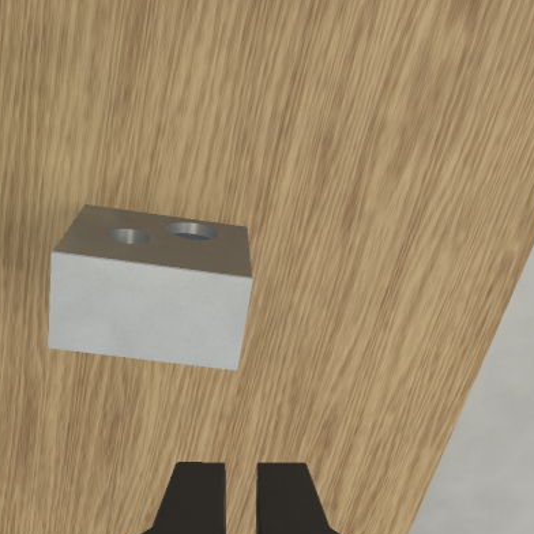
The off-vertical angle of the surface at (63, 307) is 90 degrees.
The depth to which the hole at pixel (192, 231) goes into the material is 0.5 centimeters.
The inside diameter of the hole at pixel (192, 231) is 2.2 centimeters.
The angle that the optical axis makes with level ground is 68 degrees.
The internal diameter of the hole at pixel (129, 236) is 1.7 centimeters.
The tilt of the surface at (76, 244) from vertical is 0 degrees.
